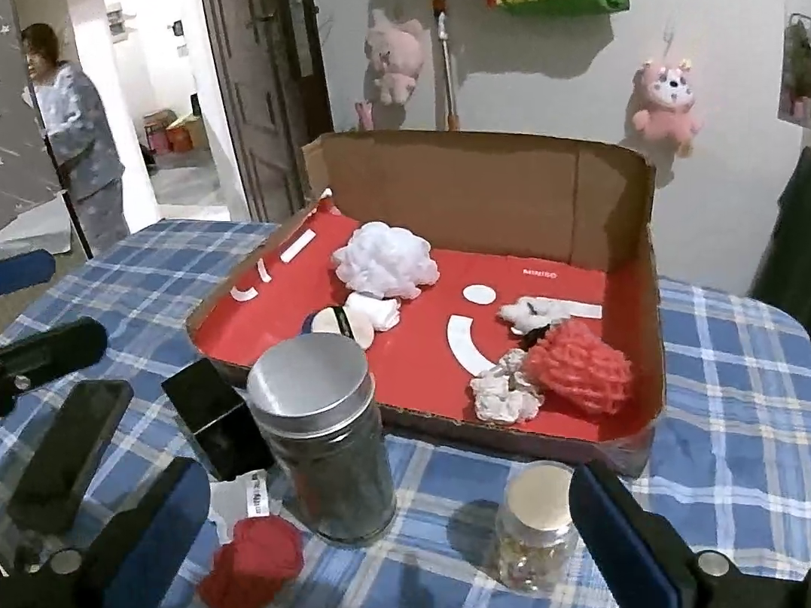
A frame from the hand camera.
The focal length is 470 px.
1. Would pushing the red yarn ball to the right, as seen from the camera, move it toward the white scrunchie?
yes
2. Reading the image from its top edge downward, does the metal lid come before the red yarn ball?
yes
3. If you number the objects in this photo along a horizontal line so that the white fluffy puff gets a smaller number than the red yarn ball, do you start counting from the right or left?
right
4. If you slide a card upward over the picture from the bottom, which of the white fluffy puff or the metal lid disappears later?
the white fluffy puff
